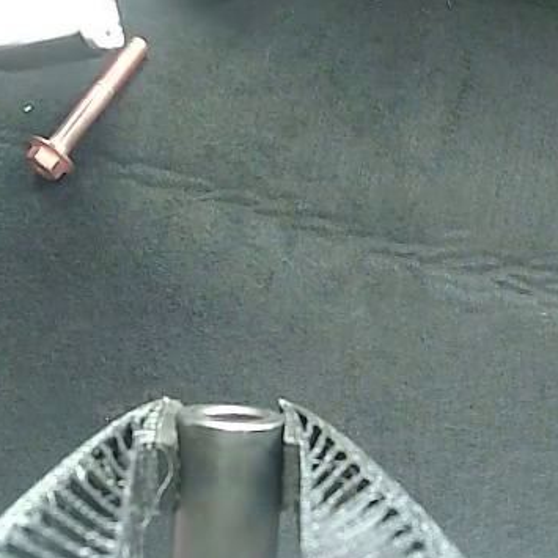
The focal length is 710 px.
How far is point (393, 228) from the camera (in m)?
0.34
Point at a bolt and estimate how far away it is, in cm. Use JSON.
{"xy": [87, 109], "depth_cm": 32.3}
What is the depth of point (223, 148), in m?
0.34
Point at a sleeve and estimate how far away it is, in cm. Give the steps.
Position in the image: (227, 521)
Edges: (175, 521), (279, 526)
Apparent size = sqrt((279 - 175)^2 + (526 - 521)^2) = 104 px
True size: about 2.0 cm
Depth = focal length * true size / apparent size = 710 * 2.0 / 104 = 13.7 cm
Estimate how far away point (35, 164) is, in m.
0.31
